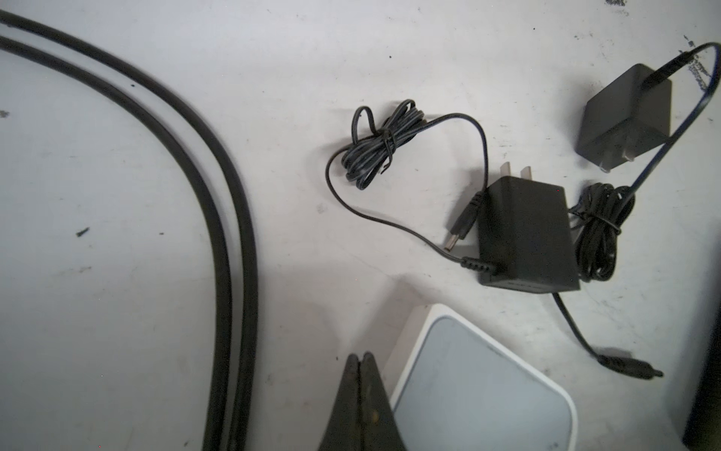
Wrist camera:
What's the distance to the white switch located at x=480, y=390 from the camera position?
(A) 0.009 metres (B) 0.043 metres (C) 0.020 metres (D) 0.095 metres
(D) 0.095 metres
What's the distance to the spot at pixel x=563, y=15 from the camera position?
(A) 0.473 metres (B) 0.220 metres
(B) 0.220 metres
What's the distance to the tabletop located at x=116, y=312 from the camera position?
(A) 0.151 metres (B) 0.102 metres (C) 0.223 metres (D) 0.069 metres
(B) 0.102 metres
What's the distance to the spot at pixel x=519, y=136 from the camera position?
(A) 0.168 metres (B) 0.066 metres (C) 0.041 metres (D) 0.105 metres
(A) 0.168 metres
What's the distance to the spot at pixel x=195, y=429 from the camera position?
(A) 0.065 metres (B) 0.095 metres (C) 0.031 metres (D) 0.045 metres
(B) 0.095 metres
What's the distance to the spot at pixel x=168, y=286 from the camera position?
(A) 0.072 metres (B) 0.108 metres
(B) 0.108 metres
